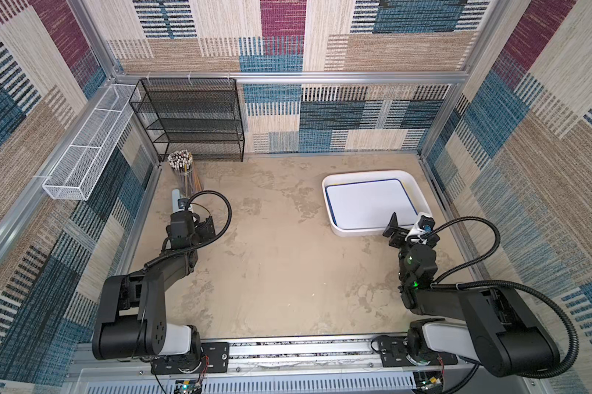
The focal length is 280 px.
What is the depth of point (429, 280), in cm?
69.5
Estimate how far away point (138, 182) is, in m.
1.129
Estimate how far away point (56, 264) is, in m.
0.716
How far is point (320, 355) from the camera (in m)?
0.764
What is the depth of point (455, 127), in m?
1.054
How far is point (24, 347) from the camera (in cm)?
61.6
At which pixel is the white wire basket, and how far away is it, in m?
(73, 177), 0.714 m
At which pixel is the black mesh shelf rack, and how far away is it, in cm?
(202, 117), 111.5 cm
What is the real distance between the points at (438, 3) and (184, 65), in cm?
80.3
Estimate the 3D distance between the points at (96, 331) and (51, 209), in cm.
42.8
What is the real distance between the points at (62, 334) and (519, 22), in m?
1.480
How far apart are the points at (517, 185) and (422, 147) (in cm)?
49.4
